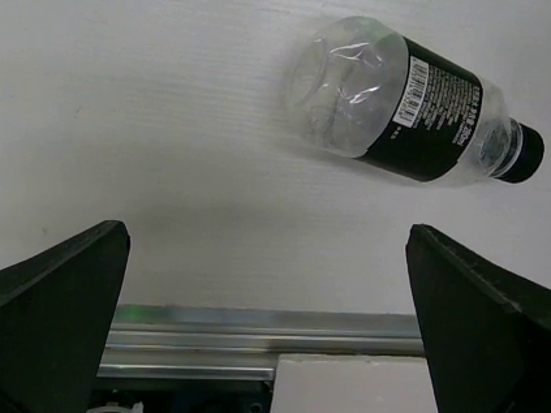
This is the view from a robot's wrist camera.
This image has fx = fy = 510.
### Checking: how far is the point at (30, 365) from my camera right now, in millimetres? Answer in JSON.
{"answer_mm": 99}

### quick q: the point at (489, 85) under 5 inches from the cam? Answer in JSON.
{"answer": false}

